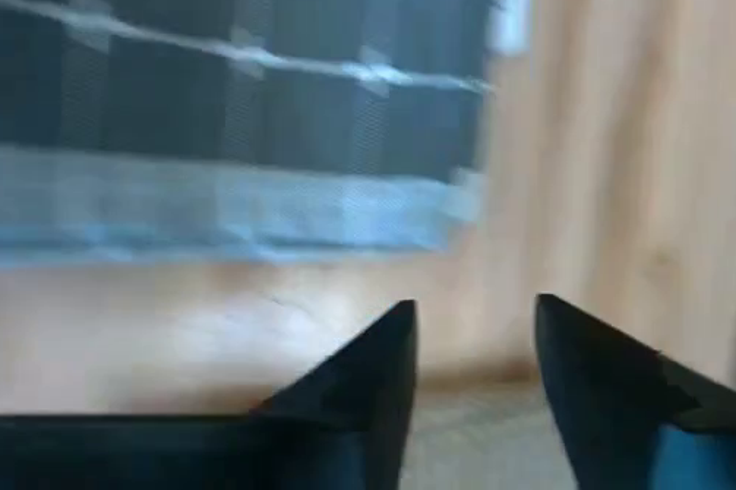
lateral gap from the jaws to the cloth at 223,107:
left: 0.073m
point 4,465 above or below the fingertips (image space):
below
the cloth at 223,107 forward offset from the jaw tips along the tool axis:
0.043m
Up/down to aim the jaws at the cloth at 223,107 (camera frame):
up
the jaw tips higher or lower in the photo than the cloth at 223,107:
lower
